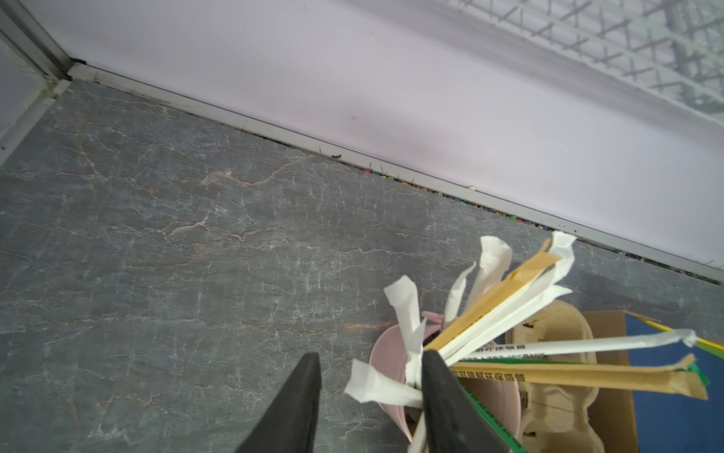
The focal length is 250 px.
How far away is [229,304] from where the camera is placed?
0.275 m

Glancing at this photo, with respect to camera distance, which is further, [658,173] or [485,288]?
[658,173]

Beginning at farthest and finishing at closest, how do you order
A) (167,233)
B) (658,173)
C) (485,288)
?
(658,173)
(167,233)
(485,288)

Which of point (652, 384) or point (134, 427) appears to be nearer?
point (652, 384)

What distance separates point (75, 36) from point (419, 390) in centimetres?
51.2

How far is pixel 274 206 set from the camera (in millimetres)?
320

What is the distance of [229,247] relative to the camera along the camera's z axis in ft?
0.965

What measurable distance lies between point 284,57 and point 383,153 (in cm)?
16.9

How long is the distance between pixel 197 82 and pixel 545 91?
412 millimetres

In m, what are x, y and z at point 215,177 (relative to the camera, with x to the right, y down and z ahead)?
(-0.188, -0.053, 0.317)

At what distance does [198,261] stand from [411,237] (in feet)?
0.841

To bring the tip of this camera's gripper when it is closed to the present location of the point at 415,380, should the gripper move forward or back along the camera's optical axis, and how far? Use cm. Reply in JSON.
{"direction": "forward", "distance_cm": 4.2}

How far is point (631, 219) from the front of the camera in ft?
1.325

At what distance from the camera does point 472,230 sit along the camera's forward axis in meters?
0.366

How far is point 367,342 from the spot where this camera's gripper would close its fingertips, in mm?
211

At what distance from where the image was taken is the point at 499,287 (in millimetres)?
131

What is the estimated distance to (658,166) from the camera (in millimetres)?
307

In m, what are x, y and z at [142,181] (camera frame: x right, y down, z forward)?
(-0.263, -0.046, 0.298)

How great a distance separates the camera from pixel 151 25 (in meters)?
0.276

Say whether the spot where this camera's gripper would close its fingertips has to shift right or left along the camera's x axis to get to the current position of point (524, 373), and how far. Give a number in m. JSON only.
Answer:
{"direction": "right", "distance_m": 0.113}

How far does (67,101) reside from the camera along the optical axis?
0.311 metres

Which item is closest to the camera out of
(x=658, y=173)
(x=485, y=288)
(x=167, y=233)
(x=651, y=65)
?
(x=485, y=288)

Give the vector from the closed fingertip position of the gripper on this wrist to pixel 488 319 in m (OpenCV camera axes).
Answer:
(0.077, 0.005, 0.064)

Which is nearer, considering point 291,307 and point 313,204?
point 291,307

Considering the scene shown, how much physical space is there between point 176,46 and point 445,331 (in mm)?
394

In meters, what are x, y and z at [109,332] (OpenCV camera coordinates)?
(-0.250, 0.099, 0.247)

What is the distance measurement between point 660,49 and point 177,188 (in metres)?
0.490
